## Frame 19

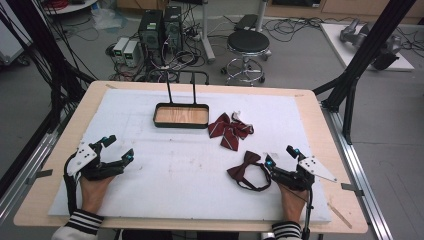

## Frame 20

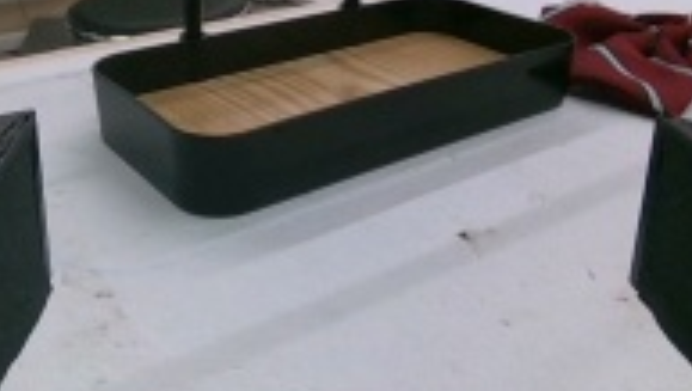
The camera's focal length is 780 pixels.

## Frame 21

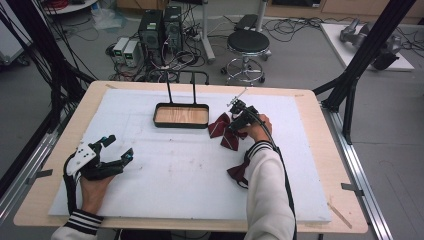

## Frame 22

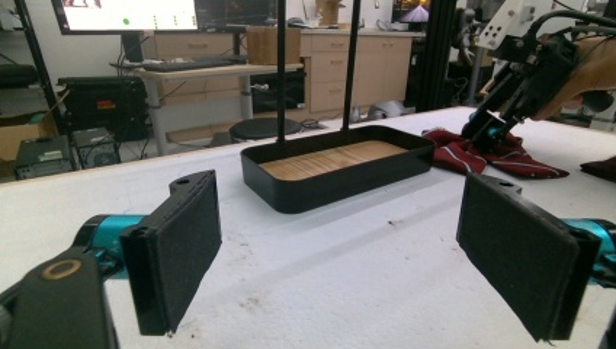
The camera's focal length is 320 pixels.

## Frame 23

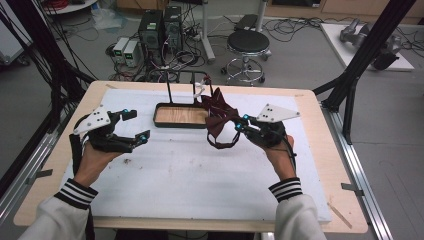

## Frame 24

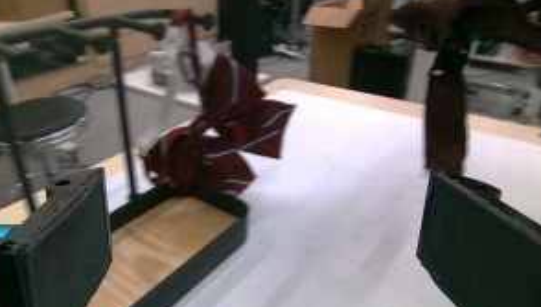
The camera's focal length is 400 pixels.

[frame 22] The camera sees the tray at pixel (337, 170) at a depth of 27.0cm.
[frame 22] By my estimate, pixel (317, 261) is 20.9cm from the camera.
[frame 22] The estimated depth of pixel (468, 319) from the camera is 16.6cm.
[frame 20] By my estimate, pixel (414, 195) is 28.3cm from the camera.
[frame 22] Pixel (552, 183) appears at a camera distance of 32.2cm.
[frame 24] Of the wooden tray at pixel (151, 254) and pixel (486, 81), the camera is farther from pixel (486, 81).
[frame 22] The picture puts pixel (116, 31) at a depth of 137.8cm.
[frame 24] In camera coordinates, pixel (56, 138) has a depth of 109.6cm.
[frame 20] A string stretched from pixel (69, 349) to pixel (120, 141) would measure 10.9cm.
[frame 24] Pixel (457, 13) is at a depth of 22.7cm.
